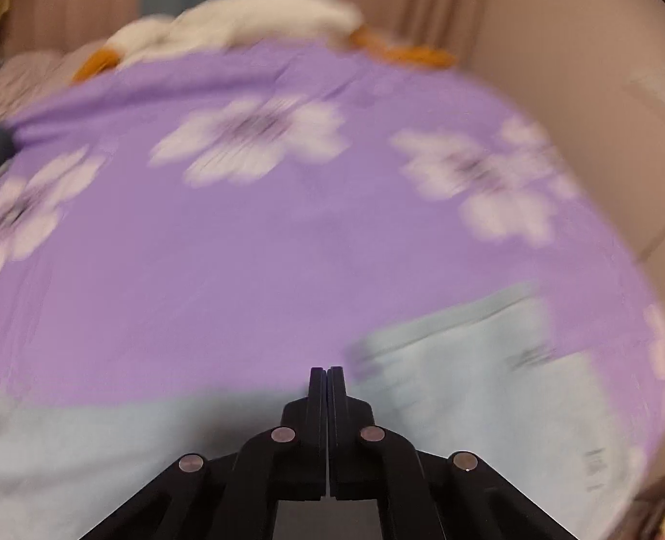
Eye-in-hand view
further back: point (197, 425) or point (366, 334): Point (366, 334).
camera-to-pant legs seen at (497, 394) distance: 147 millimetres.
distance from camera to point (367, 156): 319 millimetres.
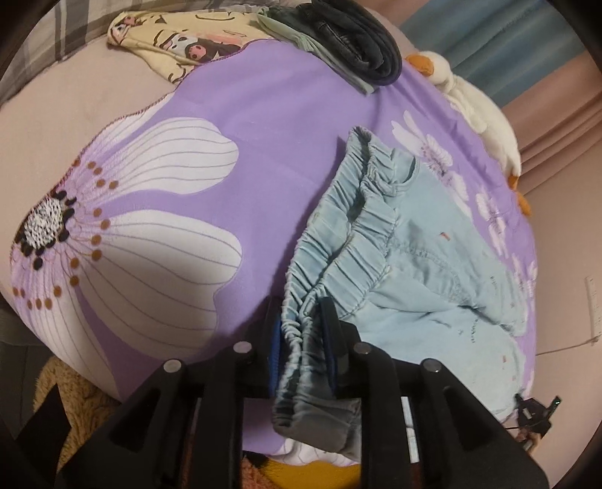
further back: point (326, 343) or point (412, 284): Point (412, 284).
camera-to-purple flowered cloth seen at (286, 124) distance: 176 millimetres.
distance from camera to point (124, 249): 88 millimetres.
